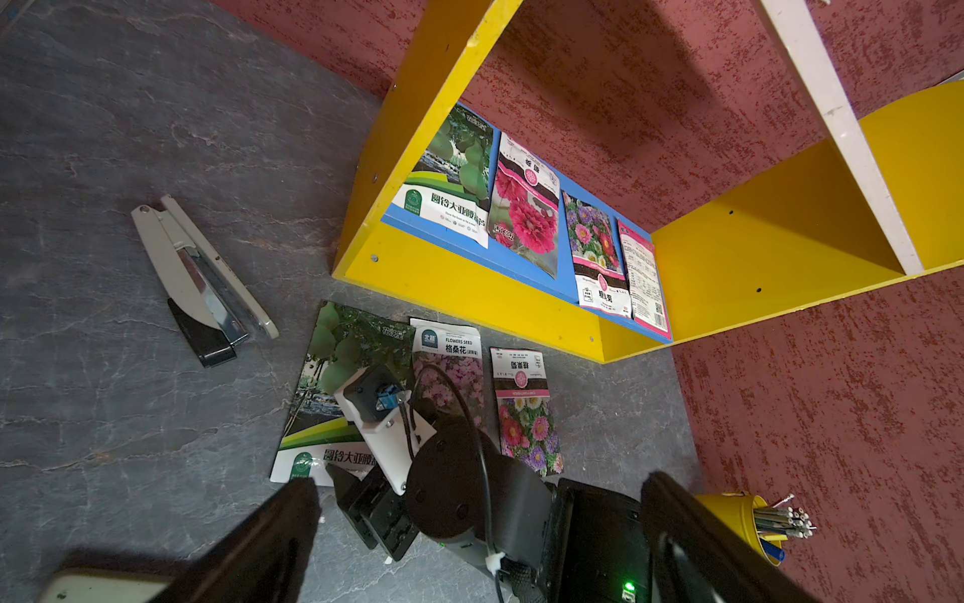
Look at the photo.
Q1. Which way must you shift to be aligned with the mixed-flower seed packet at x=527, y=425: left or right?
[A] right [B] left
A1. A

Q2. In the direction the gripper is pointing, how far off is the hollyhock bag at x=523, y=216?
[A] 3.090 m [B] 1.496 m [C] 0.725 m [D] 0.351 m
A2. D

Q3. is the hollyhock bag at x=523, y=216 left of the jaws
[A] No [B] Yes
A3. A

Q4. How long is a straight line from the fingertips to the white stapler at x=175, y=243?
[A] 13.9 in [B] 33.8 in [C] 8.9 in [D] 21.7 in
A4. A

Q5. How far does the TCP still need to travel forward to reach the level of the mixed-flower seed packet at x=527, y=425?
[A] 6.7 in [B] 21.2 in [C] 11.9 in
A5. C

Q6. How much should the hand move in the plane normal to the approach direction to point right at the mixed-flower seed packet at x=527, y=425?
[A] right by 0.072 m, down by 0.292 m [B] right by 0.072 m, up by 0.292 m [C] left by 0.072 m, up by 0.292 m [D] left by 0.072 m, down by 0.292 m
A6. A

